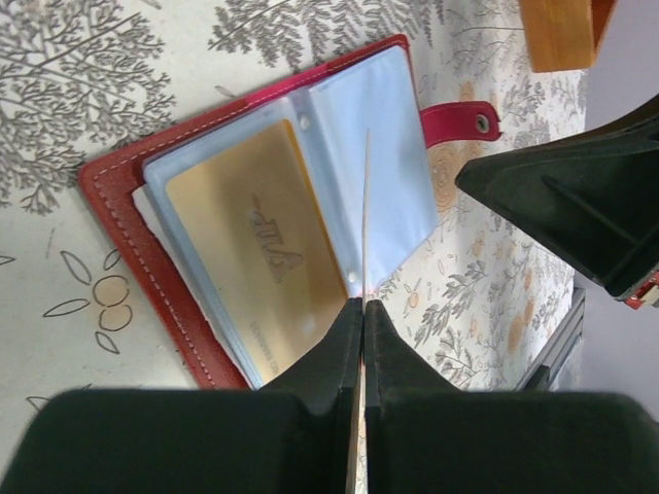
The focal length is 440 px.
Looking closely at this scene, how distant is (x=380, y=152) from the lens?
19.7cm

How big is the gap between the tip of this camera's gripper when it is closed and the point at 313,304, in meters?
0.035

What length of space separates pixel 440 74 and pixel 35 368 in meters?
0.230

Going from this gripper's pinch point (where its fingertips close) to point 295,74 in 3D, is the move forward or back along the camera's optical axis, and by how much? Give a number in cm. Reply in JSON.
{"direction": "forward", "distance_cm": 2.2}

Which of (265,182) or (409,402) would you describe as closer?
(409,402)

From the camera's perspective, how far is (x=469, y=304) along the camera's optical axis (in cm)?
31.9

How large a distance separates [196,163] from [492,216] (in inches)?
10.15

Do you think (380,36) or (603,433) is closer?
(603,433)

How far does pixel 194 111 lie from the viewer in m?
0.142

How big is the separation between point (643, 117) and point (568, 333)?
47.9cm

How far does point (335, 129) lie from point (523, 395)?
0.153m

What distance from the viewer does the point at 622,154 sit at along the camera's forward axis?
0.168 meters

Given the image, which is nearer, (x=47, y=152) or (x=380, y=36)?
(x=47, y=152)

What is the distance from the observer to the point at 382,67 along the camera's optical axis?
191 millimetres

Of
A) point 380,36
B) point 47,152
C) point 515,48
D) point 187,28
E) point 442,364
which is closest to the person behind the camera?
point 47,152

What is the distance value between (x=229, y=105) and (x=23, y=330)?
0.283ft

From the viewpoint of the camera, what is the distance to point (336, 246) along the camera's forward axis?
184 millimetres

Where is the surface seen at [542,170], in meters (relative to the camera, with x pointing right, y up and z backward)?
(0.091, 0.033, -0.181)

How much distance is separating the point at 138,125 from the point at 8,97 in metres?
0.029

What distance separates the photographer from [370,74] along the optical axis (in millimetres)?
185

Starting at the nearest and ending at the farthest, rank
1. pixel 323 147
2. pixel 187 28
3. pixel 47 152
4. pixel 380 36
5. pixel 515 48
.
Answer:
pixel 47 152, pixel 187 28, pixel 323 147, pixel 380 36, pixel 515 48

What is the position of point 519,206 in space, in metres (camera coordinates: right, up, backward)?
(0.084, 0.018, -0.189)

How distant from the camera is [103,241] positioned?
12.7 centimetres

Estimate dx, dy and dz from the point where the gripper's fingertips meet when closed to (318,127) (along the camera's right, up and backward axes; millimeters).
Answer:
(-16, 65, -20)

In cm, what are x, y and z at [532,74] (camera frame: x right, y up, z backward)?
(17.4, 14.7, -36.3)

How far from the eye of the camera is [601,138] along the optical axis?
0.179 meters

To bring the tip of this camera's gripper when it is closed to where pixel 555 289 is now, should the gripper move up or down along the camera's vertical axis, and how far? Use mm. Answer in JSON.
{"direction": "down", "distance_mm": 31}
